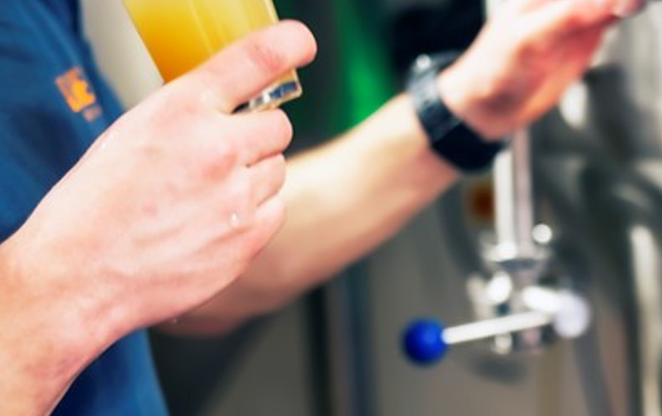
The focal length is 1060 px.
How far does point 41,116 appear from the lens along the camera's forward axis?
685mm

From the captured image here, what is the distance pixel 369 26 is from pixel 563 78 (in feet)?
0.88

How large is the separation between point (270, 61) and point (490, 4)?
0.41m

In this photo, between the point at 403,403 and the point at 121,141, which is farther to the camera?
the point at 403,403

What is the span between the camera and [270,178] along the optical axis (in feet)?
1.84

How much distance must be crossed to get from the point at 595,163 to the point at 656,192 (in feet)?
0.26

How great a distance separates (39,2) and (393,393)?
54 centimetres

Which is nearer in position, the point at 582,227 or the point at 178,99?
the point at 178,99

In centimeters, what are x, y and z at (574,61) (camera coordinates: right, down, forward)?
(19, -11, 80)

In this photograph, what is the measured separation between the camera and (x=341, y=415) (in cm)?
110

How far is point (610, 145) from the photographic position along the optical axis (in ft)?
2.86

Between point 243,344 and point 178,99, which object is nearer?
point 178,99

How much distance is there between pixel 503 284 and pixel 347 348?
8.9 inches

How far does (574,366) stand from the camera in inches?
38.3

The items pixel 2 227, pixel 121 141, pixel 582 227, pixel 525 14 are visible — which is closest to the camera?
pixel 121 141

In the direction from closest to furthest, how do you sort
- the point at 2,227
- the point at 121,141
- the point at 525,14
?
the point at 121,141 → the point at 2,227 → the point at 525,14

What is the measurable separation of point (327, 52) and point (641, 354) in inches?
16.1

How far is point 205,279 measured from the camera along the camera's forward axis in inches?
21.4

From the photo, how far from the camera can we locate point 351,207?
33.6 inches

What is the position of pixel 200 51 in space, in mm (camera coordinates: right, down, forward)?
(-70, -85, 576)

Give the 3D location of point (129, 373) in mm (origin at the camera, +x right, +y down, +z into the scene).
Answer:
(-128, 105, 698)

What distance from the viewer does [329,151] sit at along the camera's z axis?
89cm

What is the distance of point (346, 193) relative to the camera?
85 centimetres
